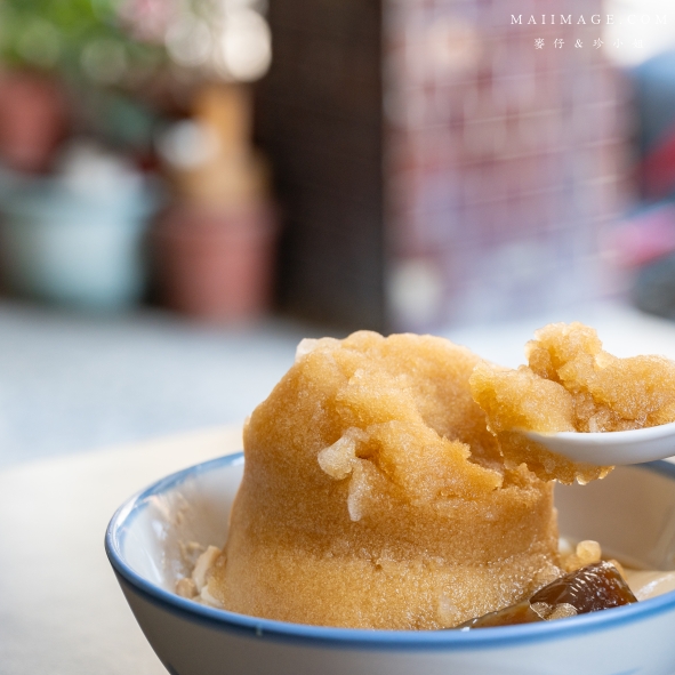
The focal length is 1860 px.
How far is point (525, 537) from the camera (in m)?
0.452
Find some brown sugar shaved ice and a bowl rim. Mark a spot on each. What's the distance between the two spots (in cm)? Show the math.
Brown sugar shaved ice: at (382, 495), depth: about 43.1 cm
Bowl rim: at (419, 639), depth: about 37.8 cm
Difference in the image plane: about 3.0 cm
Depth difference = 43.1 - 37.8 = 5.3 cm
Distance = sqrt(difference in the image plane^2 + depth difference^2) = sqrt(3.0^2 + 5.3^2) = 6.1 cm
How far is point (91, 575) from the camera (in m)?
0.544
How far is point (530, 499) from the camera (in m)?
0.448
